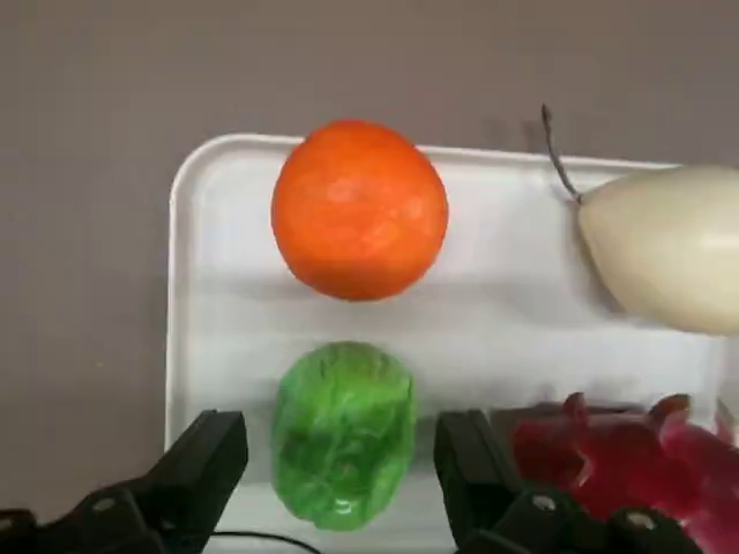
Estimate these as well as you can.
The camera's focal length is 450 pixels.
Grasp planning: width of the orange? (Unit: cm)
Approx. 6.8 cm

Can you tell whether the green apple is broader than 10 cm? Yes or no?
No

